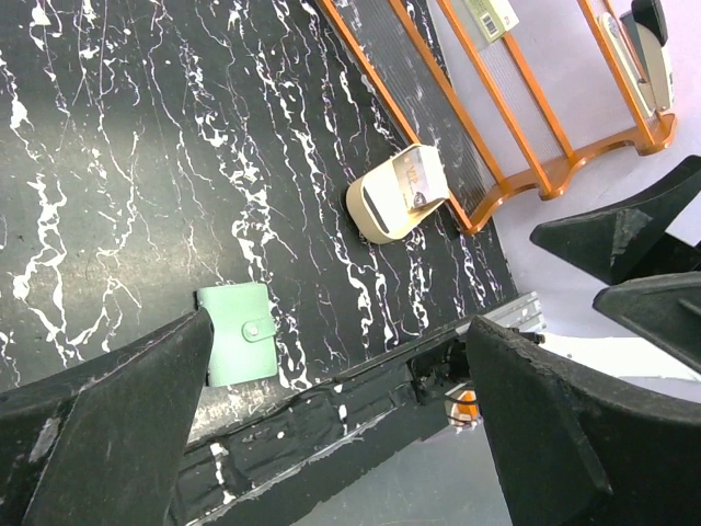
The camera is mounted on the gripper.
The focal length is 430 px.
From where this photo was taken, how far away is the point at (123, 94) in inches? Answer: Maybe 17.8in.
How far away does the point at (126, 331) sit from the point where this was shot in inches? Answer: The point at (126, 331) sits about 16.2in away.
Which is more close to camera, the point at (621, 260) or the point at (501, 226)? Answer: Closer: the point at (621, 260)
